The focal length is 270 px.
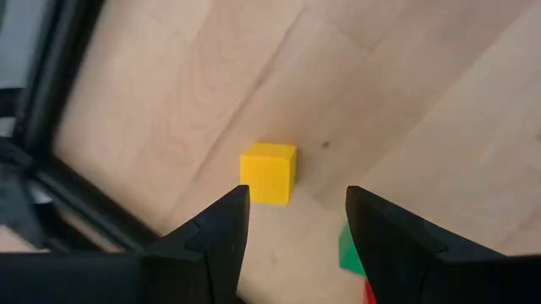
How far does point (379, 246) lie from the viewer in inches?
3.14

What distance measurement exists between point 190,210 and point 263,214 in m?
0.06

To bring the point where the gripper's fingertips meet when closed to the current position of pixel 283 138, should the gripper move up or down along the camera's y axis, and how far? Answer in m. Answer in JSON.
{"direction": "up", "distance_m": 0.029}

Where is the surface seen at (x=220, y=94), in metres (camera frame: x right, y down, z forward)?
(-0.034, -0.040, 0.179)

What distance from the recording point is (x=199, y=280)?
56 mm

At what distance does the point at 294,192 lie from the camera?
188mm

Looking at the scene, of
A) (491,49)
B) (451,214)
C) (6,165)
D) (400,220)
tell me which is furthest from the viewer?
(6,165)

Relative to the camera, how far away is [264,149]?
0.17 meters

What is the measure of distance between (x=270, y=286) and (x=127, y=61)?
0.20 m

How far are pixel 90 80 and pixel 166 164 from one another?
80mm

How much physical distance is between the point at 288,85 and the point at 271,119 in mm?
24

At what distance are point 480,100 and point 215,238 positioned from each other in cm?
16.0

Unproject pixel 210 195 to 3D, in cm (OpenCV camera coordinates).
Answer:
(-4.6, 3.0, 20.3)

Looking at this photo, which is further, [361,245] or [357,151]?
[357,151]

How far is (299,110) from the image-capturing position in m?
0.17

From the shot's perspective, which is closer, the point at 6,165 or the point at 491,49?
the point at 491,49

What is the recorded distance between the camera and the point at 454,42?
0.14 metres

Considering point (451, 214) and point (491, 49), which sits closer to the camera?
point (491, 49)

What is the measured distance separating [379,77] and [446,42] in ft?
0.12

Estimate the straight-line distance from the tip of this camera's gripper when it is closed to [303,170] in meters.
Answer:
0.07

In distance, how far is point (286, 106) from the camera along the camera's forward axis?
172mm

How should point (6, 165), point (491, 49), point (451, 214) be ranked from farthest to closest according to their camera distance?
point (6, 165) > point (451, 214) > point (491, 49)

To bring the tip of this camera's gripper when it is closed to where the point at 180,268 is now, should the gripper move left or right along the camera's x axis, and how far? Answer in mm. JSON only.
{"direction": "left", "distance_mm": 26}

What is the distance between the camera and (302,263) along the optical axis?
20.4 cm

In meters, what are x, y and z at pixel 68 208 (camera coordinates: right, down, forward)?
(-0.161, 0.042, 0.214)

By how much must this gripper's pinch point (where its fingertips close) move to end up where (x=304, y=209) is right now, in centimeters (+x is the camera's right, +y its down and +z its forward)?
(1.2, 1.9, 8.1)

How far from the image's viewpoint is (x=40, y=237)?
22.3cm
